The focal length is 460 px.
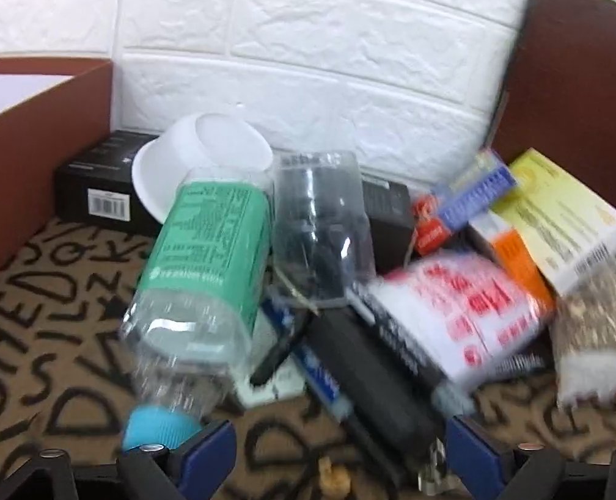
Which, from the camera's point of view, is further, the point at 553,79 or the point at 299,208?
the point at 553,79

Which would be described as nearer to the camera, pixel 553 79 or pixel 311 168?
pixel 311 168

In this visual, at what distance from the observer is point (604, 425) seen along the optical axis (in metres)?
0.227

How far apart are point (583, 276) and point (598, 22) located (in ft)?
0.670

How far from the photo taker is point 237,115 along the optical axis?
375 millimetres

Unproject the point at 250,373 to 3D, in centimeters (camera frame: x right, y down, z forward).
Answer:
(-3.0, 6.2, 22.7)

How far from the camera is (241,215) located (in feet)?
0.739

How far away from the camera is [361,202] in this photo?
25.2 cm

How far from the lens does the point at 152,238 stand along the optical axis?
12.75 inches

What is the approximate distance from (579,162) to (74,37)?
453 mm

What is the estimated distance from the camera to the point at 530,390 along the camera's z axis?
0.807 ft

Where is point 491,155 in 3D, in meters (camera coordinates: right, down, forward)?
(0.136, -0.075, 0.320)

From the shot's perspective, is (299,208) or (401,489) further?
(299,208)

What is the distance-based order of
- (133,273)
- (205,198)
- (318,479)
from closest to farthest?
(318,479), (205,198), (133,273)

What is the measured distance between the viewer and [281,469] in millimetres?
187

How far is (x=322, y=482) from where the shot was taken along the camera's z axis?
0.599 feet

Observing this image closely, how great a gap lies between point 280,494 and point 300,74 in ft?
0.989

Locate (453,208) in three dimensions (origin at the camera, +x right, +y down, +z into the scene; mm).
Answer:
(102, -31, 314)

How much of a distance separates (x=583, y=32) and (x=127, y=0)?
0.366 metres

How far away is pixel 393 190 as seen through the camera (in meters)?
0.359

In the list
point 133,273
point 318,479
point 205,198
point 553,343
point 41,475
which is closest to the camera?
point 41,475

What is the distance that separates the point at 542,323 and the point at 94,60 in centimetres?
41.2

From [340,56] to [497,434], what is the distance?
291 millimetres
